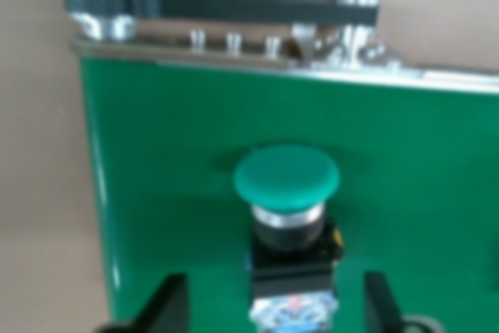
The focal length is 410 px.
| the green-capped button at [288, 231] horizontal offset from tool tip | right: 5 millimetres |
